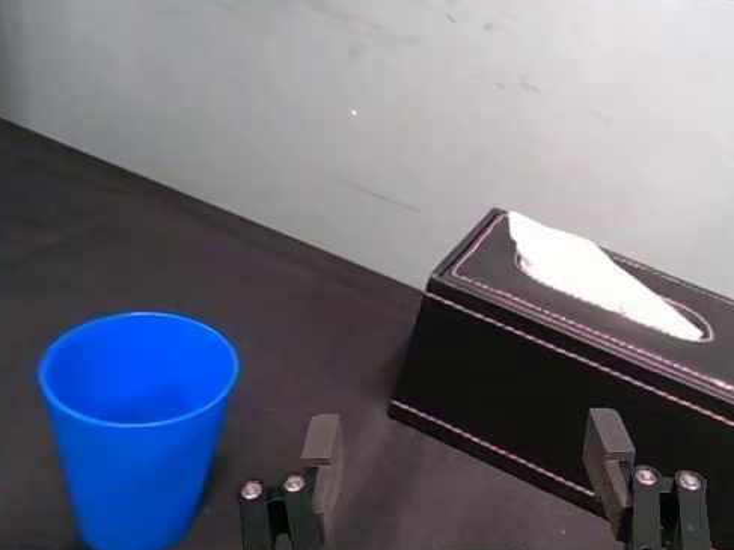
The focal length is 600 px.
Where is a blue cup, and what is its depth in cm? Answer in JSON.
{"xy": [137, 385], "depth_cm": 24.3}
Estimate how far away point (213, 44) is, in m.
0.740
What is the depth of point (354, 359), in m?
0.375
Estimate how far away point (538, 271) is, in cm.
32.2
